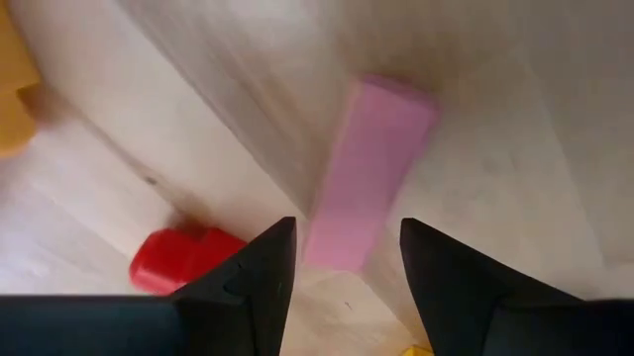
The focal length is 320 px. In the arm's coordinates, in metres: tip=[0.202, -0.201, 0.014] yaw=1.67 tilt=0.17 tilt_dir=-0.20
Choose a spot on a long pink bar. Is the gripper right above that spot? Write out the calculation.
Long pink bar: pixel (369, 173)
Spot straight below the gripper: (348, 212)
Offset right in the image ≈ 0.007 m
Offset up in the image ≈ 0.017 m
Image right, in the arm's axes = (cos(yaw), sin(yaw)) = (cos(1.67), sin(1.67)) = (-0.099, 0.995)
Image up, in the arm's axes = (-sin(yaw), cos(yaw)) = (-0.995, -0.099)
Move = offset right * image right + offset up * image up = 0.007 * (-0.099, 0.995) + 0.017 * (-0.995, -0.099) = (-0.018, 0.005) m
Goal = tip + move = (0.202, -0.201) + (-0.018, 0.005) = (0.184, -0.196) m
Length of the move = sqrt((-0.018)^2 + 0.005^2) = 0.019 m
Lined up (within 0.02 m)? 0.019 < 0.02, so yes
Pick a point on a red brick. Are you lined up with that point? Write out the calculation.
Red brick: pixel (183, 259)
Spot straight below the gripper: (348, 212)
Offset right in the image ≈ -0.066 m
Offset up in the image ≈ -0.021 m
Image right, in the arm's axes = (cos(yaw), sin(yaw)) = (cos(1.67), sin(1.67)) = (-0.099, 0.995)
Image up, in the arm's axes = (-sin(yaw), cos(yaw)) = (-0.995, -0.099)
Move = offset right * image right + offset up * image up = -0.066 * (-0.099, 0.995) + (-0.021) * (-0.995, -0.099) = (0.027, -0.064) m
Goal = tip + move = (0.202, -0.201) + (0.027, -0.064) = (0.229, -0.265) m
Length of the move = sqrt(0.027^2 + (-0.064)^2) = 0.069 m
Lined up (within 0.02 m)? 0.069 >= 0.02, so no
